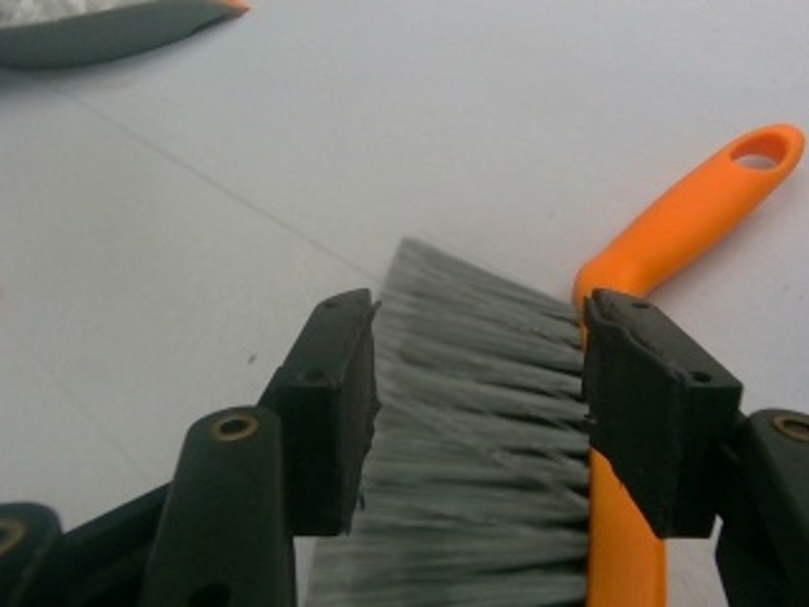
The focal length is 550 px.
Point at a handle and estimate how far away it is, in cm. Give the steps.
Pixel: (709, 201)
Edges: (667, 193), (708, 245)
Apparent size = √((708 − 667)² + (245 − 193)²) = 66 px
Actual size ≈ 2.2 cm
Depth = focal length × actual size / apparent size = 550 × 2.2 / 66 = 18.3 cm
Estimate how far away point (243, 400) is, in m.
0.169
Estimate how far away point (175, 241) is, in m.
0.214
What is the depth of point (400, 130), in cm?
24.4
